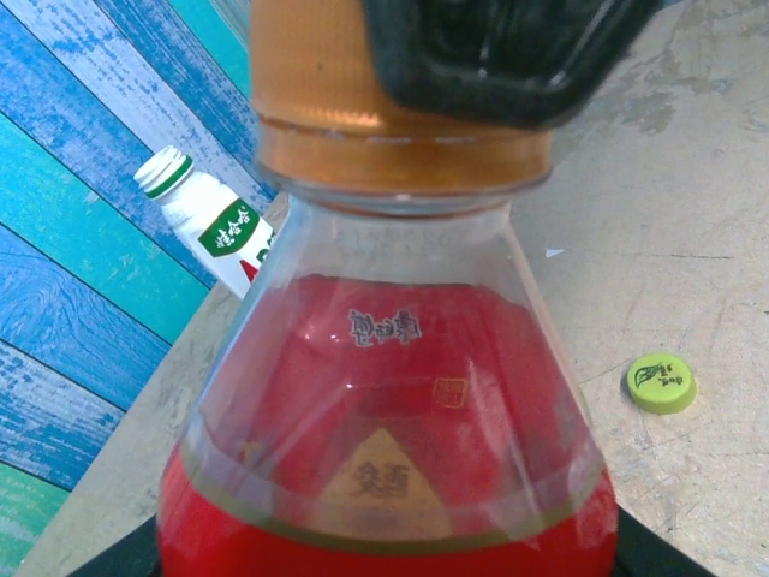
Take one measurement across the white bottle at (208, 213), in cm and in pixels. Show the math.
Actual span ≈ 5.1 cm
Edge pixels: (182, 241), (231, 190)
Span in the image = sqrt((231 - 182)^2 + (241 - 190)^2) = 71 px
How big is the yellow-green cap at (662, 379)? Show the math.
Actual span ≈ 3.0 cm
Edge pixels: (662, 354), (662, 414)
Span in the image = 414 - 354 = 60 px
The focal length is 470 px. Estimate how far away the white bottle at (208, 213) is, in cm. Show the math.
Depth = focal length * actual span / span in the image = 470 * 5.1 / 71 = 33.8 cm
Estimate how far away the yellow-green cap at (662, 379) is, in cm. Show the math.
Depth = focal length * actual span / span in the image = 470 * 3.0 / 60 = 23.5 cm
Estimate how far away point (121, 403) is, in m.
0.55
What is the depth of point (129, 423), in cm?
51.9
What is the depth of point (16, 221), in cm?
49.5
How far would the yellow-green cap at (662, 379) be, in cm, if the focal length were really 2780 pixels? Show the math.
Depth = focal length * actual span / span in the image = 2780 * 3.0 / 60 = 139.0 cm
